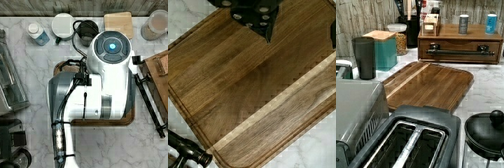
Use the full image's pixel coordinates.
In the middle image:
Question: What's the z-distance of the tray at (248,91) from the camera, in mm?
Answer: 434mm

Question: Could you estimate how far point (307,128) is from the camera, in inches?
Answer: 16.4in

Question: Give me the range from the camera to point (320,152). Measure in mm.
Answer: 415mm

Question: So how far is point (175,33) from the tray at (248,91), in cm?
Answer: 20.4cm

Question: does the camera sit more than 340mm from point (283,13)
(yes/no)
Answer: yes

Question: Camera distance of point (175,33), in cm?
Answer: 47.1cm

